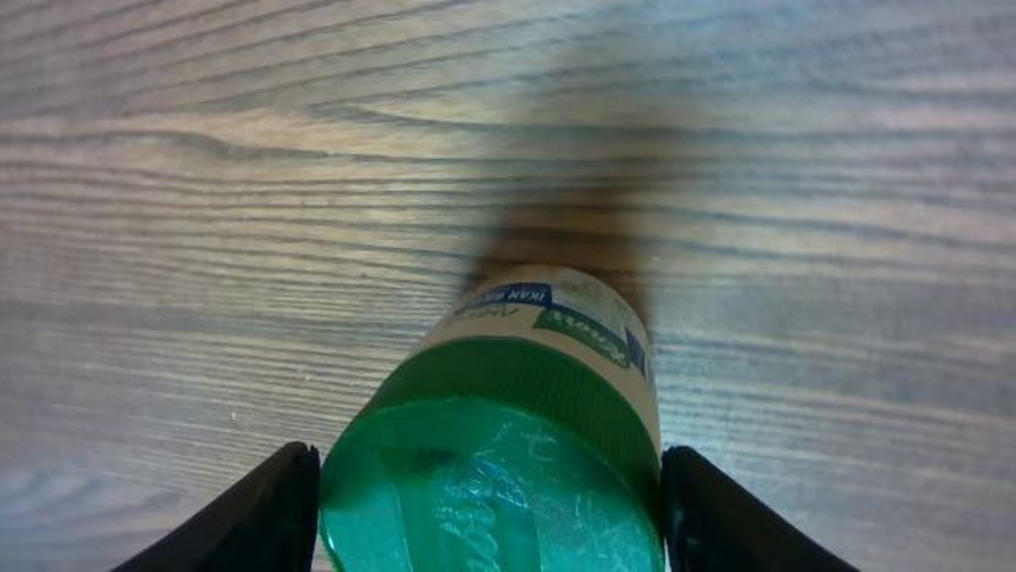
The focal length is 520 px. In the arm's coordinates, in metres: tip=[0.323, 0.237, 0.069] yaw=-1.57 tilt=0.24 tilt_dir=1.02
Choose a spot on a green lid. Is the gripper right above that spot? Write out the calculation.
Green lid: pixel (492, 469)
Where the gripper would land: (502, 472)
Error right in the image: about 0.001 m
Error up in the image: about 0.009 m
Image right, in the arm's axes = (cos(yaw), sin(yaw)) = (cos(-1.57), sin(-1.57)) = (0.001, -1.000)
Image up, in the arm's axes = (-sin(yaw), cos(yaw)) = (1.000, 0.001)
Move = error right * image right + error up * image up = 0.001 * (0.001, -1.000) + 0.009 * (1.000, 0.001) = (0.009, -0.001) m
Goal = tip + move = (0.323, 0.237) + (0.009, -0.001) = (0.332, 0.236) m
Distance to move = sqrt(0.009^2 + (-0.001)^2) = 0.009 m
Lined up (within 0.02 m)? 0.009 < 0.02, so yes
